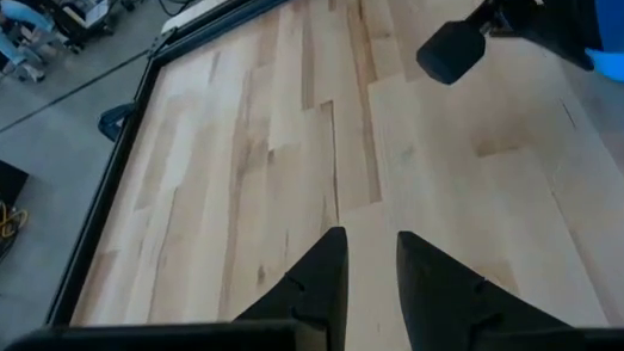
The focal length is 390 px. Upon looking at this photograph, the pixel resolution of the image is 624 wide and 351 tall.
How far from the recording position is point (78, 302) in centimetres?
49.0

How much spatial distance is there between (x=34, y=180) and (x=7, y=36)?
6.191 feet

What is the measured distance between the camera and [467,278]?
0.074 m

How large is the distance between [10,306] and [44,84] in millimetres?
2837

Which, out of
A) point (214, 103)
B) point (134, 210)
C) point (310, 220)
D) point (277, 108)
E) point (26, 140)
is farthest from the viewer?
point (26, 140)

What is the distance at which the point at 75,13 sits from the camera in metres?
4.014

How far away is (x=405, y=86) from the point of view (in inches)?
15.91

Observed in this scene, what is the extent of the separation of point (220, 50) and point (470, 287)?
666mm

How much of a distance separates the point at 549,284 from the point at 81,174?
303.7 cm

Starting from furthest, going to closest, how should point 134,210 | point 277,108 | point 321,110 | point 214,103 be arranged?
1. point 214,103
2. point 134,210
3. point 277,108
4. point 321,110

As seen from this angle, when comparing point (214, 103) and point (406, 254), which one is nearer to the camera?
point (406, 254)

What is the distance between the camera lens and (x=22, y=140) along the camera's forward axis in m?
3.675

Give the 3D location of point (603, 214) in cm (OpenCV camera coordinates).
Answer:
(19.7, 2.6, 24.5)

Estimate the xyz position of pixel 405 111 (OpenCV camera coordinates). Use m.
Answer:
(0.094, -0.064, 0.386)

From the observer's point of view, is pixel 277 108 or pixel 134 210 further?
pixel 134 210

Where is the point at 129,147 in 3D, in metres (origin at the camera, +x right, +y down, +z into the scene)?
(-0.290, -0.045, 0.637)

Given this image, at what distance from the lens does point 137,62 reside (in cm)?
332.9

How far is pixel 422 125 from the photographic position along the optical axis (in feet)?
1.195

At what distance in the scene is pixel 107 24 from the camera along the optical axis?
4.171 meters

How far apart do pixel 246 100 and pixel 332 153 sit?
19.5 centimetres

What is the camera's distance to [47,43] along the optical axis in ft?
13.760

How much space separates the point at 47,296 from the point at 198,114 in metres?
2.153
